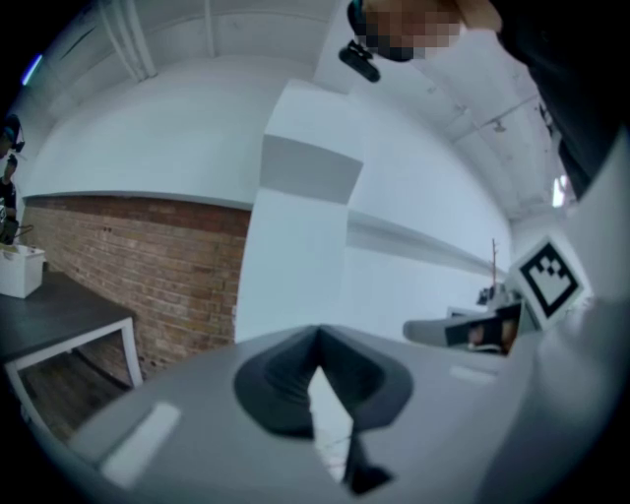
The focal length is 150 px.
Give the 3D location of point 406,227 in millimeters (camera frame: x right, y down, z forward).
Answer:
(536, -135, 800)

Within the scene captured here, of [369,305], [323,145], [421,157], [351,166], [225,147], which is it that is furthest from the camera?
[421,157]

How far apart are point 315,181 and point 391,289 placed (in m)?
0.798

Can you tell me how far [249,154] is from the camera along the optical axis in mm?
631

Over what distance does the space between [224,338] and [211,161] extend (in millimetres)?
889

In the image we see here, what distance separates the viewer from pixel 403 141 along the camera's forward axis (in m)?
0.934

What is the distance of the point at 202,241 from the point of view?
2.147ft

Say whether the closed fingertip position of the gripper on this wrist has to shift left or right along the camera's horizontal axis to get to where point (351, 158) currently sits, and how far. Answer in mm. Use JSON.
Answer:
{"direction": "right", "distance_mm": 134}

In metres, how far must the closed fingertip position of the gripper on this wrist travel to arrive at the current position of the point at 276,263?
0.473

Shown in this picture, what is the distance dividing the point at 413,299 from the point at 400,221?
1.964 ft

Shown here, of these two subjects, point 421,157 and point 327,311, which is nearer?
point 327,311

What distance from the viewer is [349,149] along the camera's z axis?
527mm

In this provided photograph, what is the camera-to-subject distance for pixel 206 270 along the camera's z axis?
0.645 meters

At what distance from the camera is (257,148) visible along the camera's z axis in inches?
25.39

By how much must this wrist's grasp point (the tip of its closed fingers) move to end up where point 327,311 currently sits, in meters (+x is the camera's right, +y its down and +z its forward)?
(0.038, 0.198, 0.473)

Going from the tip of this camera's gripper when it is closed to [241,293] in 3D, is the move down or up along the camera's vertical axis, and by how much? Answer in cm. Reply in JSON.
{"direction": "down", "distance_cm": 10.9}

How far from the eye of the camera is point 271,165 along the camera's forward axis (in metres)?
0.522

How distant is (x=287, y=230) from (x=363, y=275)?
1.729 ft

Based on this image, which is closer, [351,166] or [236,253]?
[351,166]

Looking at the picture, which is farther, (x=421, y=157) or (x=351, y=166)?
(x=421, y=157)

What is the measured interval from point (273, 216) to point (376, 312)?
2.646 feet

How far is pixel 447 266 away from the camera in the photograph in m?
1.102

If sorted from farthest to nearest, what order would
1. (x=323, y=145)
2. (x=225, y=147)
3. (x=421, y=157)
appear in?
(x=421, y=157) → (x=225, y=147) → (x=323, y=145)

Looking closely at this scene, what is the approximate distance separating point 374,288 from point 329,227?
50.6 cm

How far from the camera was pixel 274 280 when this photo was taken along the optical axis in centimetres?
54.6

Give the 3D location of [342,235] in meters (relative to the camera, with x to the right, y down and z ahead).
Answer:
(0.114, -0.065, 0.639)

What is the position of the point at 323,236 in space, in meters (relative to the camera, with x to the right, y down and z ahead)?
(0.031, -0.058, 0.616)
